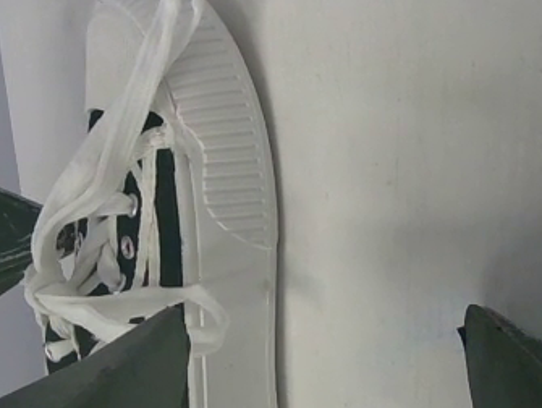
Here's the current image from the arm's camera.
Work out which of the spot at (x=487, y=256) and the spot at (x=245, y=298) is closer to the camera.
=> spot at (x=487, y=256)
What distance is the spot at (x=245, y=352) from the camera at, in cm? Number only.
=> 22.2
How much greater is the camera distance to the spot at (x=241, y=123) than to the spot at (x=432, y=245), in cm? Number only.
=> 5.4
